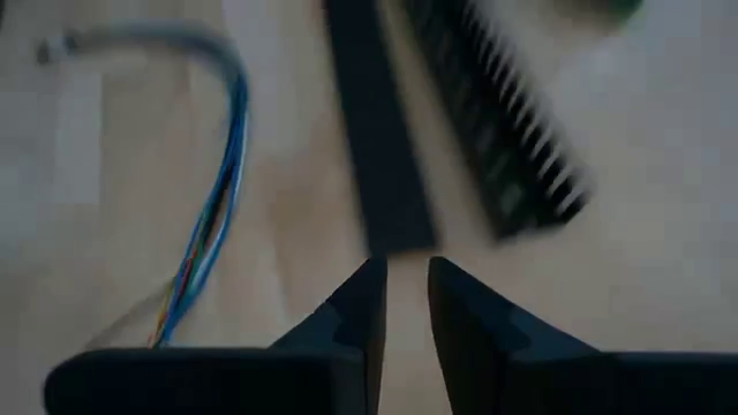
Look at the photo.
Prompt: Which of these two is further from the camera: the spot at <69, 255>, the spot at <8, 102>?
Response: the spot at <8, 102>

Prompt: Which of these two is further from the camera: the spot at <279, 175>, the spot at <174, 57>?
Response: the spot at <174, 57>

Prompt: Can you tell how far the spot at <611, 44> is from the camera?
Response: roughly 34.1 centimetres

